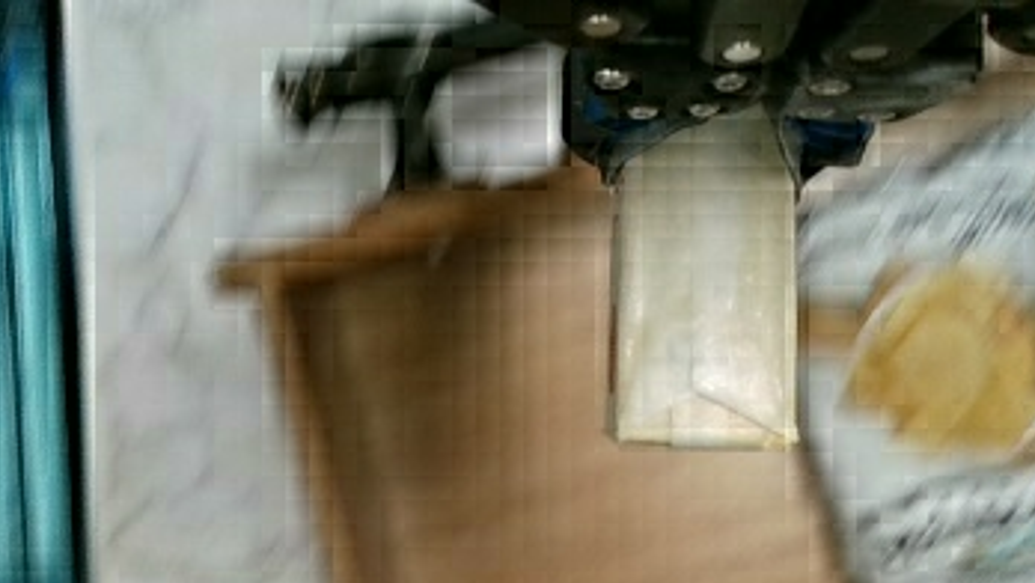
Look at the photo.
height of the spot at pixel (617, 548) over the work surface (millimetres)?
around 24 mm

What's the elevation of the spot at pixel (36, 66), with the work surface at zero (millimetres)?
around 0 mm

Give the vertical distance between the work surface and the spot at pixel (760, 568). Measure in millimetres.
around 22 mm

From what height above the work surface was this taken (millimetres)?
around 403 mm

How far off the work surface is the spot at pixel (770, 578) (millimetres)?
around 22 mm

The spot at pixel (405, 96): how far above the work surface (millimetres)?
around 81 mm

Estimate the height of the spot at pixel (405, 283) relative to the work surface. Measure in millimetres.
around 28 mm

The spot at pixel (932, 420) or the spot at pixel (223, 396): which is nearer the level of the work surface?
the spot at pixel (223, 396)

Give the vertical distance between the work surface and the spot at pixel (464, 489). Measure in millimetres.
around 26 mm

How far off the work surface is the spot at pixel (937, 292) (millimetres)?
around 70 mm

